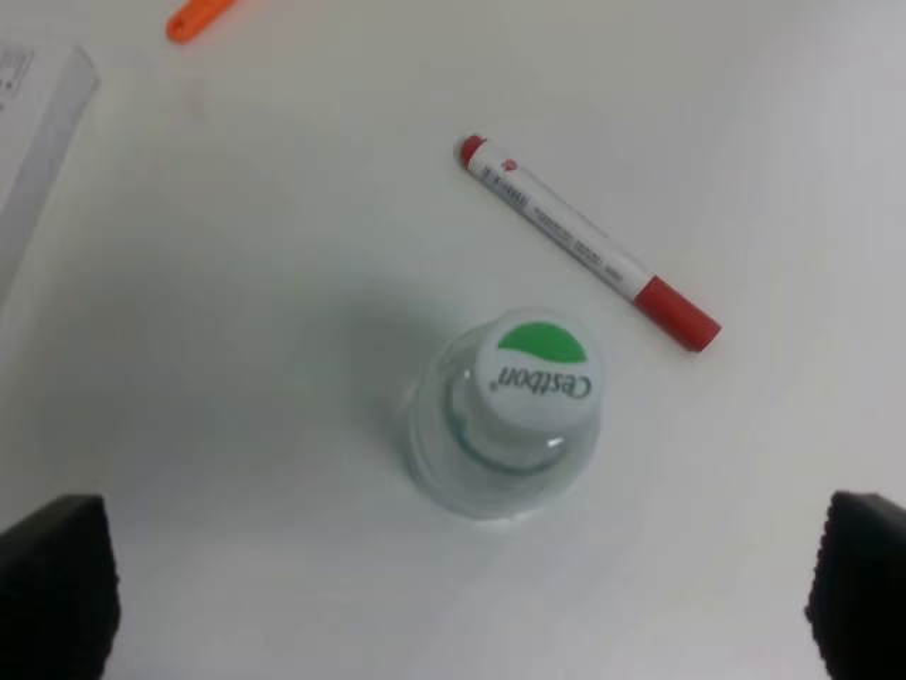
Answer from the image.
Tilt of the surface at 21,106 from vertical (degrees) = 88
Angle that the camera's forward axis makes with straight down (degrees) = 16
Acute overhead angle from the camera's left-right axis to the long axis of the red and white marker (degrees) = 41
